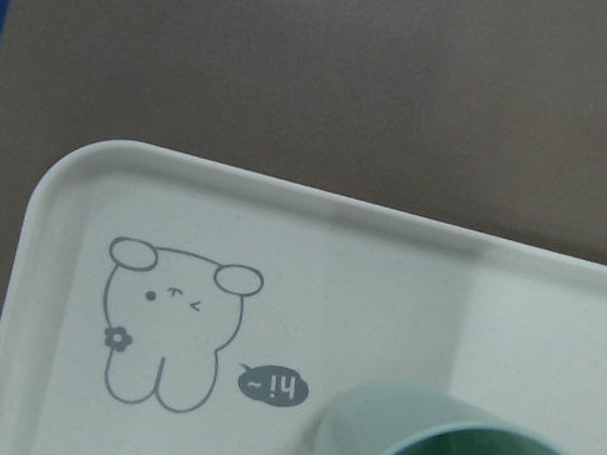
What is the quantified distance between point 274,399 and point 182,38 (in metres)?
0.15

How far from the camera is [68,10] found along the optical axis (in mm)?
215

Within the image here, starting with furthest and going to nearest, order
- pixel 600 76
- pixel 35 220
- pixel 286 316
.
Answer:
pixel 600 76
pixel 286 316
pixel 35 220

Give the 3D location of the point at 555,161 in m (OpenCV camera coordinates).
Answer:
(0.106, -0.028, 0.249)

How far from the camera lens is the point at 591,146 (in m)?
0.25

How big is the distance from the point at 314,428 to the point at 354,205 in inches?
3.61

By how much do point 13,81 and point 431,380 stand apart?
0.20 meters

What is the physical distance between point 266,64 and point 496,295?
133 mm

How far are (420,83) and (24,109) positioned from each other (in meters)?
0.16

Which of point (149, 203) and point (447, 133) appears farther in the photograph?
point (447, 133)

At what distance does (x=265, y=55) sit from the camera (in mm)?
228

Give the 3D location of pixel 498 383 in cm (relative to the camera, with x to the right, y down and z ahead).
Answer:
(8.2, 6.5, 24.5)

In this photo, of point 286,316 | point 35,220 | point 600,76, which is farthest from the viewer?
point 600,76

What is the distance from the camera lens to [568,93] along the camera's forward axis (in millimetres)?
249

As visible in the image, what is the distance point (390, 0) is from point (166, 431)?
0.636ft

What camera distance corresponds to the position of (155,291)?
221mm

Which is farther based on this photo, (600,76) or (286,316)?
(600,76)

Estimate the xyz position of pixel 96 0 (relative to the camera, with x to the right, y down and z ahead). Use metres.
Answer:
(-0.079, -0.086, 0.217)

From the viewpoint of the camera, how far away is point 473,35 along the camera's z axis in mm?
241

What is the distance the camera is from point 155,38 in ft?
0.72

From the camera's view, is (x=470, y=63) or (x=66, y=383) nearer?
(x=66, y=383)

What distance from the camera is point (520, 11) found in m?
0.24

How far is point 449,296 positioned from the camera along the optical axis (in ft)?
0.79
